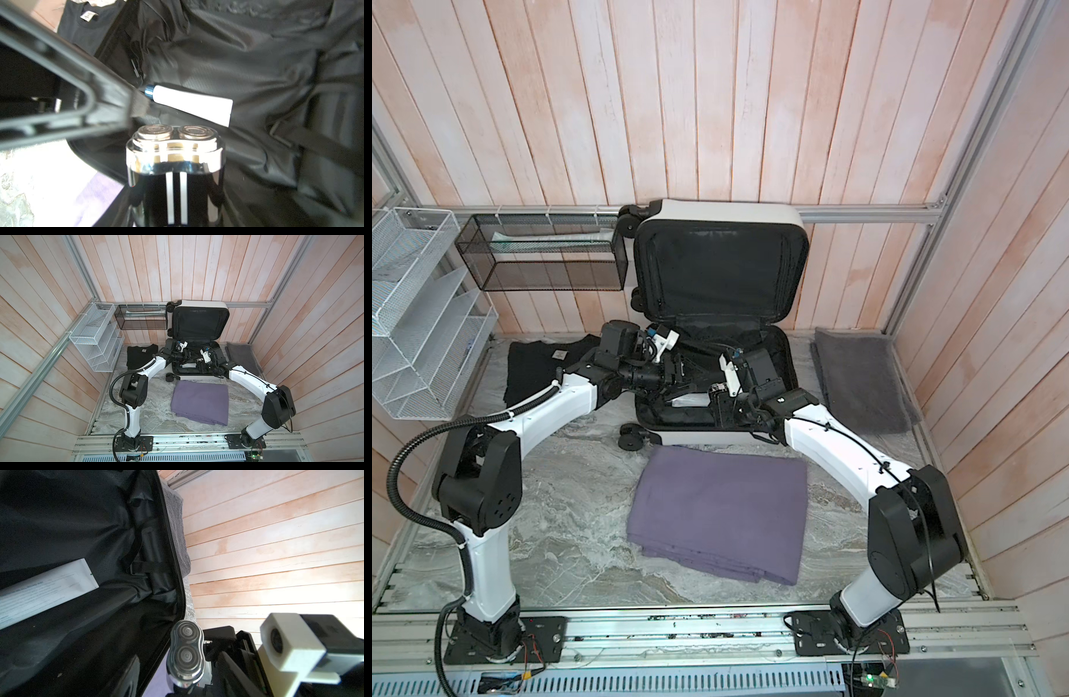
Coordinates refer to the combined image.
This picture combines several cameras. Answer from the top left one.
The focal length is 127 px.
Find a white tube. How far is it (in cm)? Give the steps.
Pixel: (193, 104)
Opposite edges: (146, 86), (230, 113)
Size in pixels = √((230 - 146)² + (113 - 86)²) = 88 px
True size ≈ 16.9 cm
Depth = focal length × true size / size in pixels = 127 × 16.9 / 88 = 24.4 cm
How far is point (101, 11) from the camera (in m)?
0.389
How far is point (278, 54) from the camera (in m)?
0.230
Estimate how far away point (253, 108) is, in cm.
22.2
